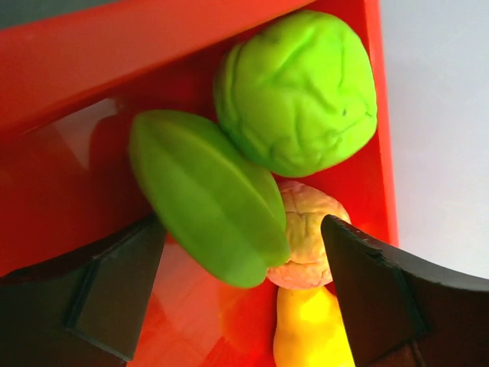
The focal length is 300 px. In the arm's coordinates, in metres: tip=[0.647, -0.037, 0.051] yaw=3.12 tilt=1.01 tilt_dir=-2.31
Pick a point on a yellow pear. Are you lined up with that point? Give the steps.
Yellow pear: pixel (309, 329)
Going straight down, the gripper lands at: (201, 212)
Error right in the picture ≈ 0.070 m
Error up in the picture ≈ -0.094 m
Picture right, in the arm's axes = (cos(yaw), sin(yaw)) = (cos(3.12), sin(3.12)) = (-1.000, 0.022)
Picture up, in the arm's axes = (-sin(yaw), cos(yaw)) = (-0.022, -1.000)
Move = error right * picture right + error up * picture up = 0.070 * (-1.000, 0.022) + (-0.094) * (-0.022, -1.000) = (-0.068, 0.096) m
New position = tip + move = (0.647, -0.037) + (-0.068, 0.096) = (0.579, 0.059) m
Length of the move = sqrt((-0.068)^2 + 0.096^2) = 0.118 m
Lined up (within 0.02 m)? 0.118 >= 0.02, so no
